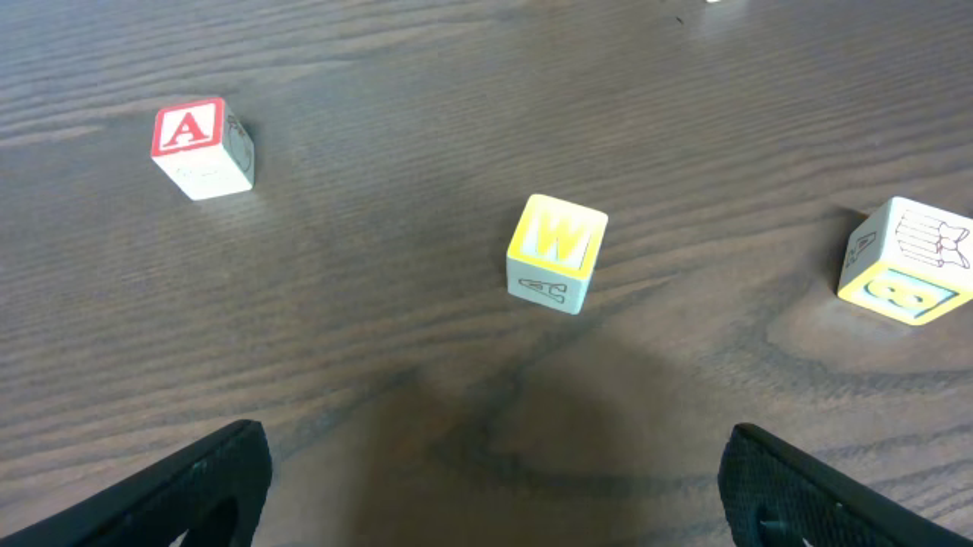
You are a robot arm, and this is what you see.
Is the pale cube @ 906,274 less than 9cm away from the gripper tips or not? Write 1 for yes and 0 for no. 0
Give the distance from the end effector fingertips to the block @ 552,252. Tell me briefly. Straight-line range from the fingertips to the block @ 552,252: 9.1cm.
